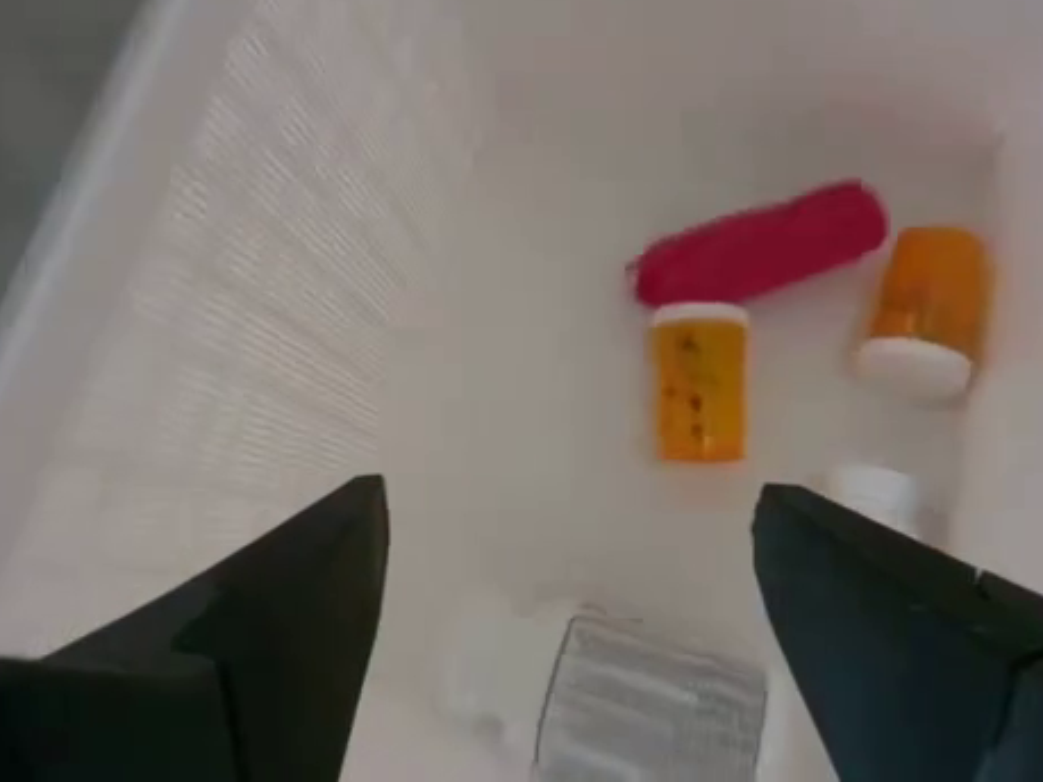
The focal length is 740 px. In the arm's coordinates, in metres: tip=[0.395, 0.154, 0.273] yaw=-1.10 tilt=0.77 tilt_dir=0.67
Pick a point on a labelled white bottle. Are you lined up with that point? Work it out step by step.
Labelled white bottle: at (623, 680)
Going straight down, the gripper lands at: (637, 636)
Gap right in the picture ~ -0.007 m
Gap up in the picture ~ -0.020 m
Picture right, in the arm's axes = (cos(yaw), sin(yaw)) = (cos(-1.10), sin(-1.10)) = (0.454, -0.891)
Picture up, in the arm's axes = (-sin(yaw), cos(yaw)) = (0.891, 0.454)
Move = gap right * picture right + gap up * picture up = -0.007 * (0.454, -0.891) + (-0.020) * (0.891, 0.454) = (-0.021, -0.003) m
Goal = tip + move = (0.395, 0.154) + (-0.021, -0.003) = (0.374, 0.151) m
Distance to move = sqrt((-0.021)**2 + (-0.003)**2) = 0.021 m
Lined up (within 0.02 m)? 0.021 >= 0.02, so no
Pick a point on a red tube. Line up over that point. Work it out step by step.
Red tube: at (757, 242)
Going straight down, the gripper lands at: (637, 636)
Gap right in the picture ~ 0.071 m
Gap up in the picture ~ 0.173 m
Picture right, in the arm's axes = (cos(yaw), sin(yaw)) = (cos(-1.10), sin(-1.10)) = (0.454, -0.891)
Picture up, in the arm's axes = (-sin(yaw), cos(yaw)) = (0.891, 0.454)
Move = gap right * picture right + gap up * picture up = 0.071 * (0.454, -0.891) + 0.173 * (0.891, 0.454) = (0.186, 0.015) m
Goal = tip + move = (0.395, 0.154) + (0.186, 0.015) = (0.581, 0.169) m
Distance to move = sqrt(0.186**2 + 0.015**2) = 0.187 m
Lined up already (within 0.02 m)? 0.187 >= 0.02, so no
